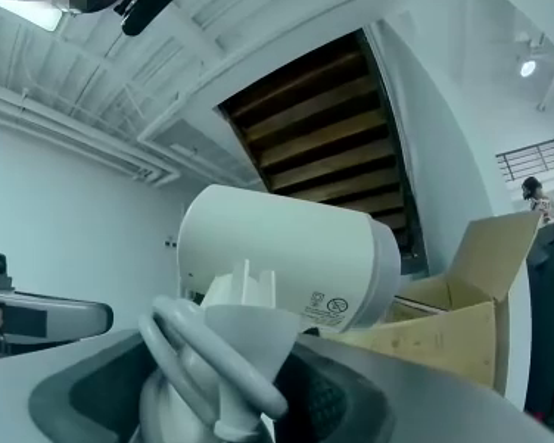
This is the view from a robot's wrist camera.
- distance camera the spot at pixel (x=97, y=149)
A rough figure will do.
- 1.81 m
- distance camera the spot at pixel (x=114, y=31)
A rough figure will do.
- 1.00 m
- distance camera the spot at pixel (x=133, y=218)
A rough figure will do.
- 2.22 m
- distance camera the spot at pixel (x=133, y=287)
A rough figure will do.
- 2.07 m
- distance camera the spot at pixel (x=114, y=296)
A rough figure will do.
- 1.85 m
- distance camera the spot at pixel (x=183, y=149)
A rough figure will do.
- 2.08 m
